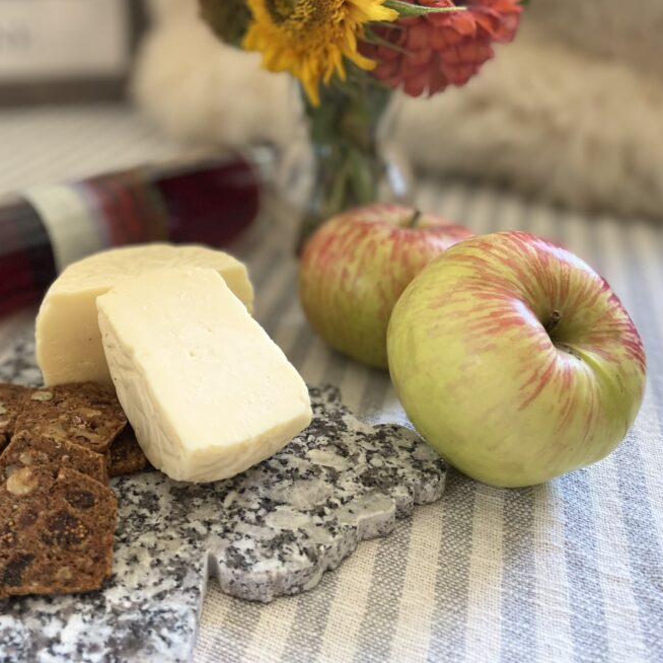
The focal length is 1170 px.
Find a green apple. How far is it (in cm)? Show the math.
Location: (515, 359)
Edge pixels: (416, 280), (618, 442)
Size in the image = sqrt((618 - 416)^2 + (442 - 280)^2) = 259 px
Physical size ≈ 7.8 cm
Distance from the camera = focal length * physical size / size in the image = 1170 * 7.8 / 259 = 35.2 cm
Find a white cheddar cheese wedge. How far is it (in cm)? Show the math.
Location: (95, 279)
Edge pixels: (35, 346), (224, 252)
Size in the image = sqrt((224 - 35)^2 + (346 - 252)^2) = 211 px
Physical size ≈ 7.0 cm
Distance from the camera = focal length * physical size / size in the image = 1170 * 7.0 / 211 = 38.8 cm
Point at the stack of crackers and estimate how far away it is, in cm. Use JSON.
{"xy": [11, 488], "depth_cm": 34.3}
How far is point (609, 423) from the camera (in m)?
0.348
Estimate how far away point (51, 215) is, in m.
0.476
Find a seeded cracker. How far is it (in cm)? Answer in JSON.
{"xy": [33, 537], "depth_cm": 33.3}
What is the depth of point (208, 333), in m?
0.360
